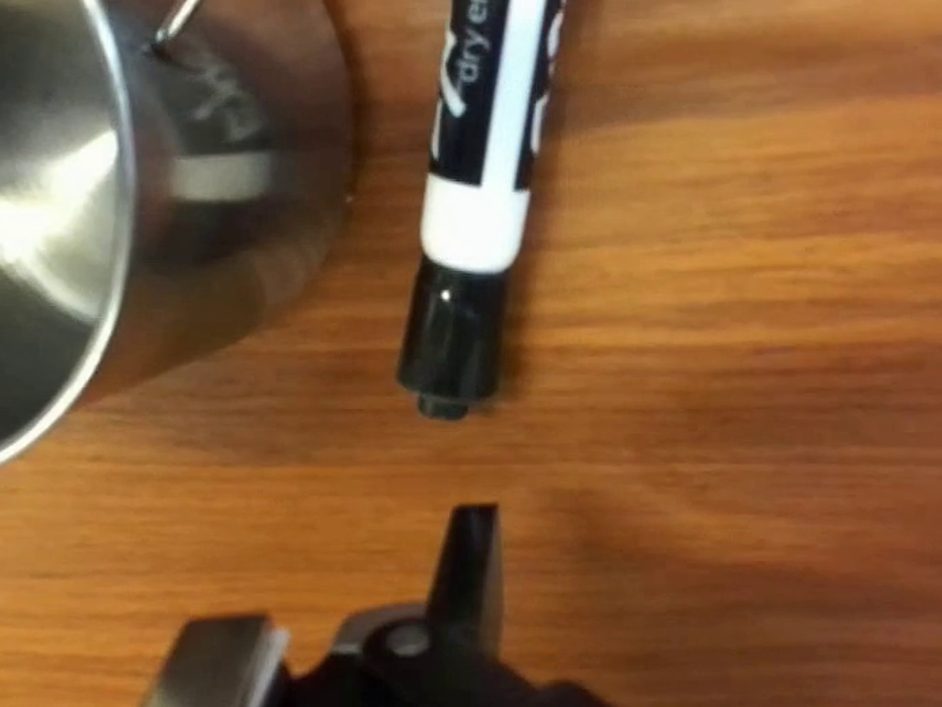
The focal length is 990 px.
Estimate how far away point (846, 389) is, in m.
0.18
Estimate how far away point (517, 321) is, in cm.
18.7
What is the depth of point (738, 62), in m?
0.16
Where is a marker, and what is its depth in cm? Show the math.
Location: (471, 225)
Opposite edges: (431, 165), (531, 179)
Size in the image = √((531 - 431)² + (179 - 165)²) = 101 px
Actual size ≈ 1.7 cm
Depth = focal length · actual size / size in the image = 990 · 1.7 / 101 = 16.7 cm
